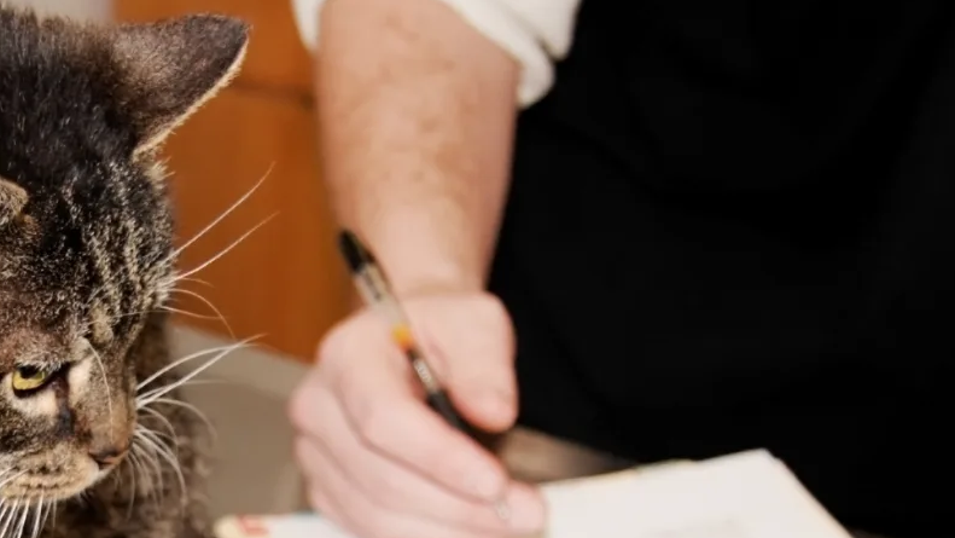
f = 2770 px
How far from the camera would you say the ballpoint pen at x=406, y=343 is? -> ~41.4 inches.
